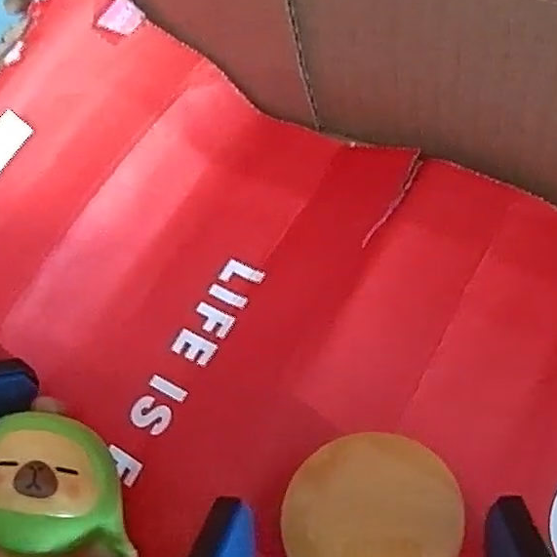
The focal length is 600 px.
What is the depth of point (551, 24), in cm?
11.3
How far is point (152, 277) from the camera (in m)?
0.17
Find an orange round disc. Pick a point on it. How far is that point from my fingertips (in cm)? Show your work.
Where the fingertips would meet: at (371, 524), depth ~ 12.9 cm
Orange round disc: at (373, 508), depth ~ 11.8 cm
Forward = object depth - fingertip depth = 11.8 - 12.9 = -1.1 cm
Right of the fingertips ~ 0.0 cm
Down from the fingertips ~ -0.7 cm
Total distance = sqrt(forward**2 + right**2 + down**2) = sqrt((-1.1)**2 + 0.0**2 + (-0.7)**2) = 1.3 cm
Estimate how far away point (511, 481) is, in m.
0.14
